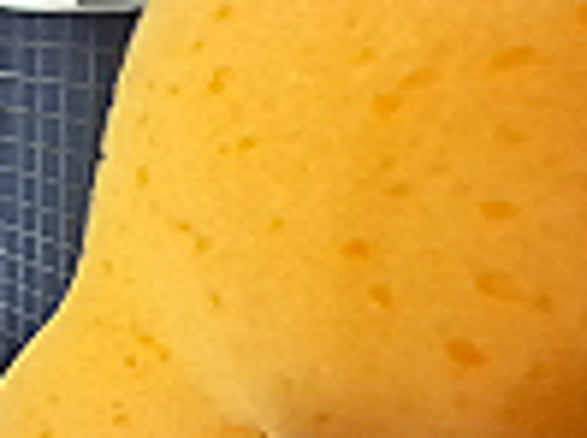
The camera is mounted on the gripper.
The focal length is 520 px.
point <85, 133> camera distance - 28.3 in
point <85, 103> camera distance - 27.9 in
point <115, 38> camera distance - 26.3 in
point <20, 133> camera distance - 30.3 in
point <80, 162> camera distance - 28.9 in
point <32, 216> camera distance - 31.5 in
